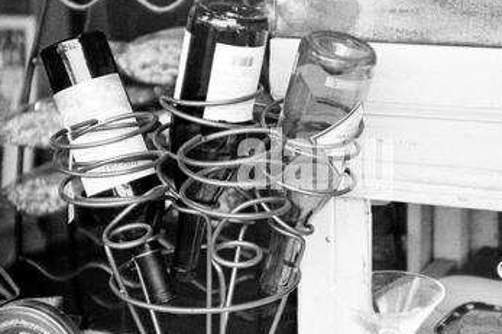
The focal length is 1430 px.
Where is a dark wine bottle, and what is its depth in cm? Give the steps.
Pixel: (213, 78)
Opposite edges: (181, 278), (230, 3)
Size in the image = √((230 − 181)² + (278 − 3)²) = 279 px
Physical size ≈ 27.5 cm
Depth = focal length × physical size ÷ size in the image = 1430 × 27.5 ÷ 279 = 140.9 cm
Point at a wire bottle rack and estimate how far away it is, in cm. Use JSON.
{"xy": [216, 239], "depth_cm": 149.1}
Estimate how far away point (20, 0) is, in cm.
172.5
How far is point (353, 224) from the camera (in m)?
1.587
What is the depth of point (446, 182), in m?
1.539
